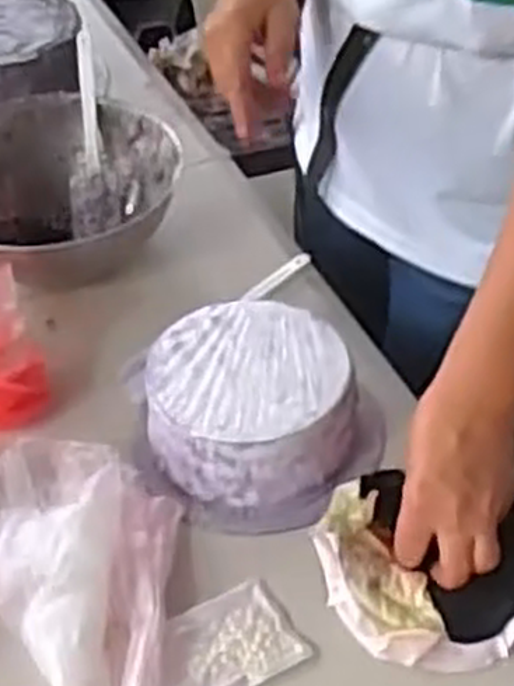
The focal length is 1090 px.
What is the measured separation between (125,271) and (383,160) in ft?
0.862

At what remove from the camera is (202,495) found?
2.592ft

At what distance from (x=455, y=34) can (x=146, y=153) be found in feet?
1.129

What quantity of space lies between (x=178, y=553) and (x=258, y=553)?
0.057 metres

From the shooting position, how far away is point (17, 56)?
1.130m

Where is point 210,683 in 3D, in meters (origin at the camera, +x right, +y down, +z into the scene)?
(-0.030, 0.219, 0.687)

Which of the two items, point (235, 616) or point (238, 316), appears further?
point (238, 316)

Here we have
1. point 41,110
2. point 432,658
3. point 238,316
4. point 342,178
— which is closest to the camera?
point 432,658

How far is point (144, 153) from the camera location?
1.033m

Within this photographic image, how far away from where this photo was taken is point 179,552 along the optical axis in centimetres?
76.8

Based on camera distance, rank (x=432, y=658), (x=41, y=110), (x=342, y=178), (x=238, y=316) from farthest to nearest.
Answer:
(x=41, y=110), (x=342, y=178), (x=238, y=316), (x=432, y=658)

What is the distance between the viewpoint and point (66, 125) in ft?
3.431

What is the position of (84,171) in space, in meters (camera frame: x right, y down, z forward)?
(-0.161, -0.159, 1.028)

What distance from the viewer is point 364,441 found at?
83.1 centimetres

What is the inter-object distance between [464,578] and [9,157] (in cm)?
59.0

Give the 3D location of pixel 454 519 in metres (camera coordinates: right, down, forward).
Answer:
(0.126, 0.113, 0.688)

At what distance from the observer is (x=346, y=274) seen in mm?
1023

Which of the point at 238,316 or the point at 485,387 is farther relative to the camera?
the point at 238,316

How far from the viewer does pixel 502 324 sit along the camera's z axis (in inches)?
27.41

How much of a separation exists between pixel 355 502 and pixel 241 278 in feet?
0.995

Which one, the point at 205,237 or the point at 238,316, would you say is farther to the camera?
the point at 205,237

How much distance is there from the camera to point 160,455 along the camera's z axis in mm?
800

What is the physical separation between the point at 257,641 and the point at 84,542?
131mm
